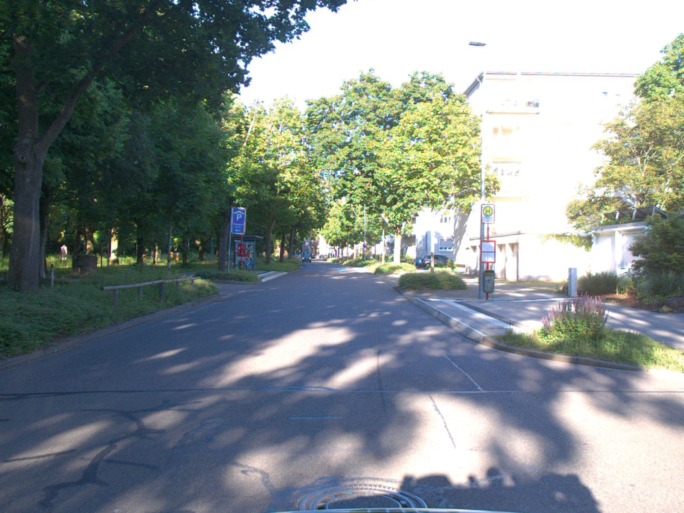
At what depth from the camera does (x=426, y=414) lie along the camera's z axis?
671 cm

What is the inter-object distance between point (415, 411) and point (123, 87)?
34.1 feet

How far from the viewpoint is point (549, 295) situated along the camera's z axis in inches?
911

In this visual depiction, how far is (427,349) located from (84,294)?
936 cm

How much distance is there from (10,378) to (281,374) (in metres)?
3.45

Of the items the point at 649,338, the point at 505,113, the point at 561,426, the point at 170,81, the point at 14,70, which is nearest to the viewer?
the point at 561,426

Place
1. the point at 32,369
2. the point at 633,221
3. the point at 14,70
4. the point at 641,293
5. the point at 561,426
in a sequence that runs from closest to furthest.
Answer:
the point at 561,426 < the point at 32,369 < the point at 14,70 < the point at 641,293 < the point at 633,221

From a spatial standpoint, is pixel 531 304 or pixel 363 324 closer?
pixel 363 324

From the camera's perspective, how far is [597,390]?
7.94 metres

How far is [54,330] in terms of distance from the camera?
39.0 ft

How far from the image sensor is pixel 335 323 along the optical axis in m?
15.1

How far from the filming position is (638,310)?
16.9 meters

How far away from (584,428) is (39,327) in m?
8.77

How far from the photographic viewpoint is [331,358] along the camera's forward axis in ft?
33.0

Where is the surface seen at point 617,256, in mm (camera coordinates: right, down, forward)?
(12764, -16, 31483)

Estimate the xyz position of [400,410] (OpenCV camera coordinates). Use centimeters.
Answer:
(58, 147, 688)

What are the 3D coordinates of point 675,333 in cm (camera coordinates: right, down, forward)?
(607, 134, 1235)

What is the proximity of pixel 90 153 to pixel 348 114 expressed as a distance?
3504 centimetres

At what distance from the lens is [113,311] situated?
47.8ft

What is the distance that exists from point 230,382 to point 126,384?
1198 millimetres

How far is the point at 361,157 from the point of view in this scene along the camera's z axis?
5034 cm

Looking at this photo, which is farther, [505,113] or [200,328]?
[505,113]

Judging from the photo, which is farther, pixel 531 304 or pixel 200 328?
pixel 531 304
